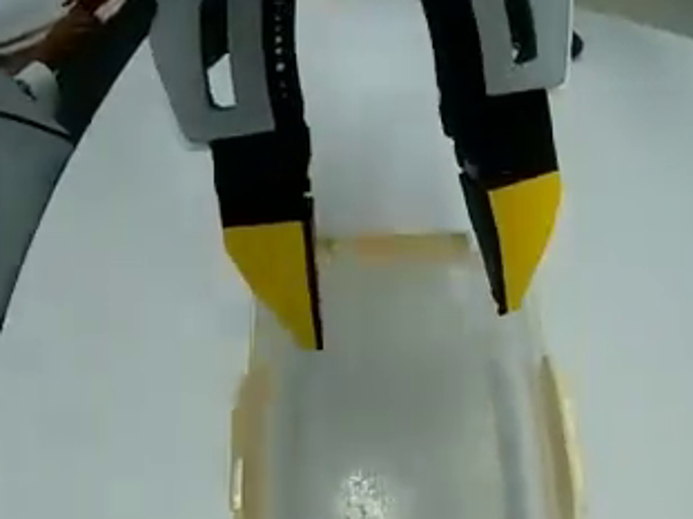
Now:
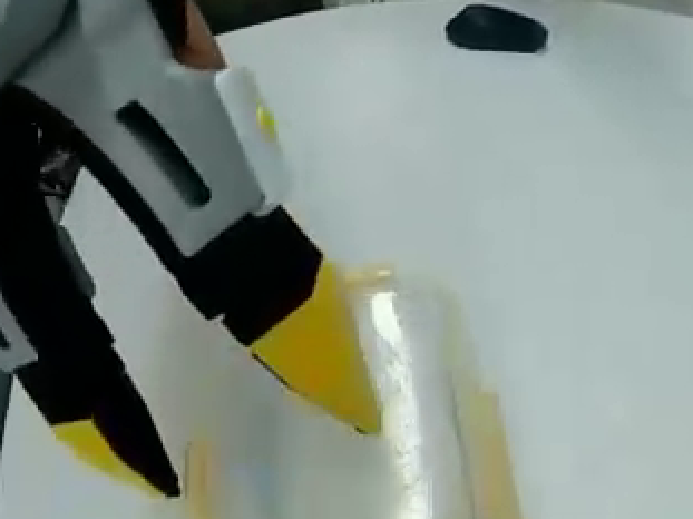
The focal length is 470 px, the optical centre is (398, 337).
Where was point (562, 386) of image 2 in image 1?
[589, 379]
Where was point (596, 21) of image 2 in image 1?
[625, 39]
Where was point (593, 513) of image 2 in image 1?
[614, 503]
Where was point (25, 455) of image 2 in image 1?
[12, 409]
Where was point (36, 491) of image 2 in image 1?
[23, 448]
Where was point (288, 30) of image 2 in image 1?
[322, 3]
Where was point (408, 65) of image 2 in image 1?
hidden
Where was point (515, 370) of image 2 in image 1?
[547, 359]
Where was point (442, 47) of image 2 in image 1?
hidden
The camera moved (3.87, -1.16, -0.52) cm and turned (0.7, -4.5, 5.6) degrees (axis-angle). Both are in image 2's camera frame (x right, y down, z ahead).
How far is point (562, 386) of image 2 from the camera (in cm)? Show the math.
Same point in image 1: (589, 379)
Lens distortion: too large to triangulate
Depth by eye ≈ 24.0 cm
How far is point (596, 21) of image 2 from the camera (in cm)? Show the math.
Same point in image 1: (625, 39)
Lens distortion: too large to triangulate
Depth by eye ≈ 43.5 cm
